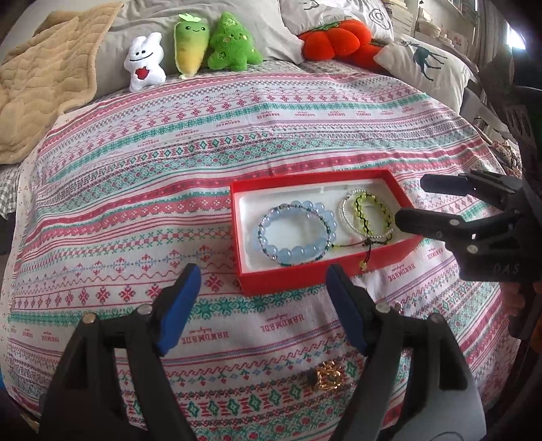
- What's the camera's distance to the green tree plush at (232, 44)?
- 17.2 inches
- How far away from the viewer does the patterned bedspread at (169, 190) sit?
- 9.3 inches
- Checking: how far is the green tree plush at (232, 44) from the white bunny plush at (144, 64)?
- 10.0 inches
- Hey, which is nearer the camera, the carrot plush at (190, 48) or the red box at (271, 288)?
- The red box
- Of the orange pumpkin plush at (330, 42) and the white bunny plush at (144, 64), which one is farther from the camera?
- The orange pumpkin plush
